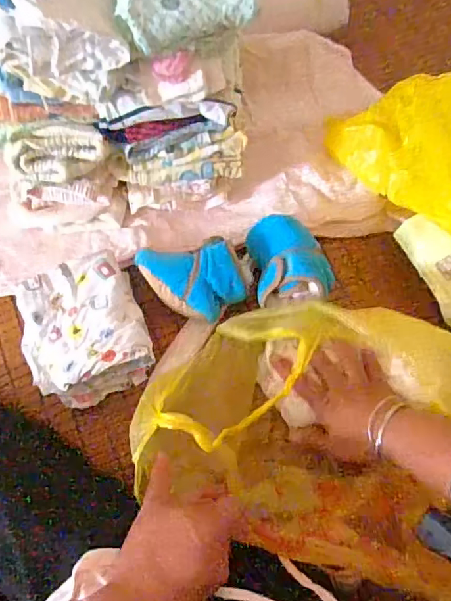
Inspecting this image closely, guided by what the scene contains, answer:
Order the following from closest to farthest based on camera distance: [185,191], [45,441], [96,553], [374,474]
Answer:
1. [96,553]
2. [374,474]
3. [45,441]
4. [185,191]

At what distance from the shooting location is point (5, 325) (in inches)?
25.31

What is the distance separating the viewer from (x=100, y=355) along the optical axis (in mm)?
547

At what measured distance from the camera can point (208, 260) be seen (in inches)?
23.72

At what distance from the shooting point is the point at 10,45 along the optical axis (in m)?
0.485

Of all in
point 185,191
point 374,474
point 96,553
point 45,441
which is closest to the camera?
point 96,553

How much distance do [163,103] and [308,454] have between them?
0.387 metres

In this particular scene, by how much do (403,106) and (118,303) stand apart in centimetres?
43.3

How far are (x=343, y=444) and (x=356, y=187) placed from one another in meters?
0.367

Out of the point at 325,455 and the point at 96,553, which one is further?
the point at 325,455

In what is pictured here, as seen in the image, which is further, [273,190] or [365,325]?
[273,190]

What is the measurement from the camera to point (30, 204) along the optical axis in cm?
66.3

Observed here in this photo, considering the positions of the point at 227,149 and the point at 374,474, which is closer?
the point at 374,474

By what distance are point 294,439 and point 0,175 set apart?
54.5 cm

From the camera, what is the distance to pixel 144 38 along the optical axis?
48.7 centimetres

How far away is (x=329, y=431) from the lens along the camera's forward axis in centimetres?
52.5

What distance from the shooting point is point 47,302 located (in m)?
0.594

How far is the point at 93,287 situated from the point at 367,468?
1.165 ft

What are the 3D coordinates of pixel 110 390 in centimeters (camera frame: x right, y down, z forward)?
(-13.5, 10.6, 58.9)

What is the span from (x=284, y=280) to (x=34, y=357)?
30.5cm

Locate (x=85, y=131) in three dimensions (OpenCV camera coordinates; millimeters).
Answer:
(-156, -187, 576)

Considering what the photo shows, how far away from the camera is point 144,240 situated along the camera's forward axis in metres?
0.677

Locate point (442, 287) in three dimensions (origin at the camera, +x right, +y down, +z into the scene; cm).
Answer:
(25.6, -1.3, 63.2)
